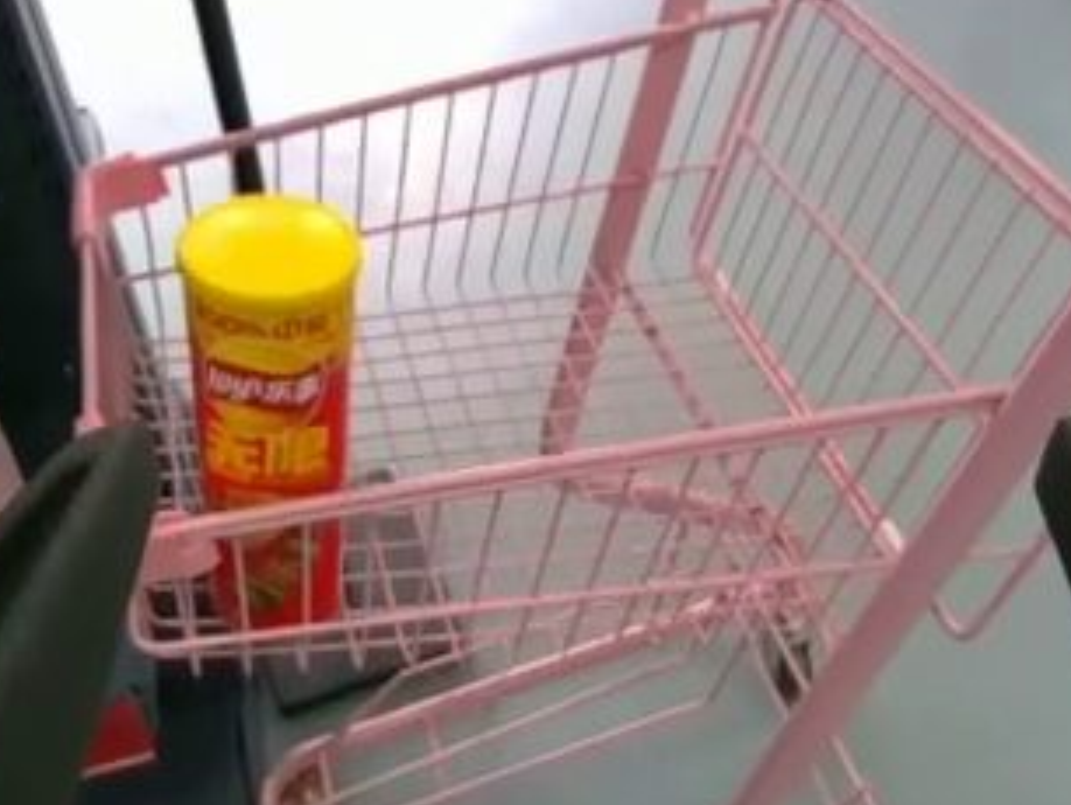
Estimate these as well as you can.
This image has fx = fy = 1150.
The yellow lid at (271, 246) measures 66 millimetres across.
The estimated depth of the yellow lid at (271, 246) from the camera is 428 millimetres.
